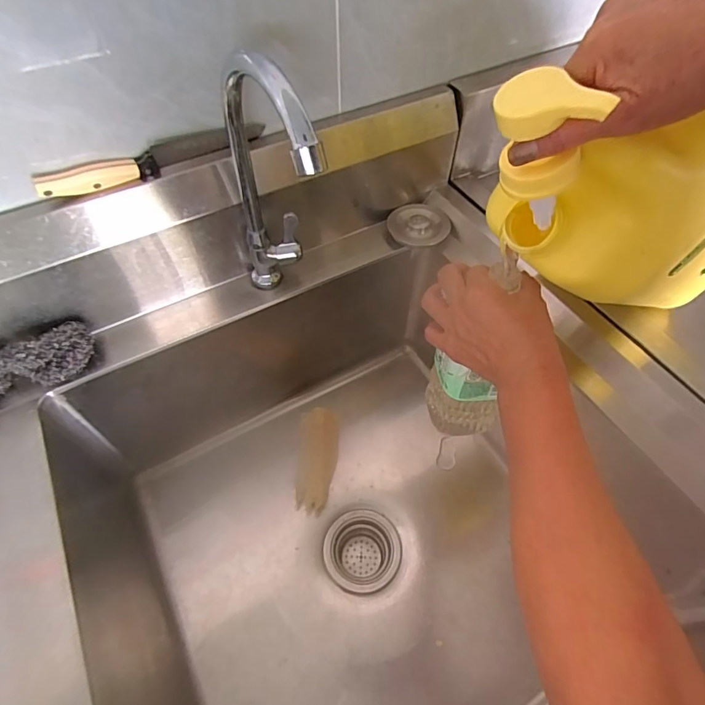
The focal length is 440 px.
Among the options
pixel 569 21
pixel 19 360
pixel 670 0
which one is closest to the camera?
pixel 670 0

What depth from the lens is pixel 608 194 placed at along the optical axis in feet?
0.976

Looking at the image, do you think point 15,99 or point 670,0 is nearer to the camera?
point 670,0

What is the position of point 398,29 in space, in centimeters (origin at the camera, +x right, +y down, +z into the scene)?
(5.3, -36.8, 50.1)

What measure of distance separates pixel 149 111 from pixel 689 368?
2.026ft

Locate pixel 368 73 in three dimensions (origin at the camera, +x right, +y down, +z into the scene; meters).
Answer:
(0.018, -0.326, 0.514)

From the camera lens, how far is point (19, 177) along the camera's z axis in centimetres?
41.2

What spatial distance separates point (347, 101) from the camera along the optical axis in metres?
0.522

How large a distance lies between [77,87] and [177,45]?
9.6 centimetres

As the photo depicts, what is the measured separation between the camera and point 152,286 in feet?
1.690

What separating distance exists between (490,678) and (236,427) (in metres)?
0.474

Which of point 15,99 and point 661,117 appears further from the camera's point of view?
point 15,99

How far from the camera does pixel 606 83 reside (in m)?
0.238

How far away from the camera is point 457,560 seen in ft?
2.018

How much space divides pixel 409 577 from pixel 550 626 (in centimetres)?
41.3

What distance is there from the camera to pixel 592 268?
32.8 cm

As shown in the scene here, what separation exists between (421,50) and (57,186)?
0.432 metres

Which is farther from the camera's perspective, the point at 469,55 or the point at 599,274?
the point at 469,55

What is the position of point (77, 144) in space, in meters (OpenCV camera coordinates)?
(-0.259, -0.196, 0.415)

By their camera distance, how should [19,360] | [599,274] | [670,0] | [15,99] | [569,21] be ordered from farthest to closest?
[569,21]
[19,360]
[15,99]
[599,274]
[670,0]

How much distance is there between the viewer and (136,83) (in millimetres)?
407

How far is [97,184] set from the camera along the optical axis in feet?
1.419

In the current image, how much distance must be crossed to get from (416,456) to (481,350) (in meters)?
0.405
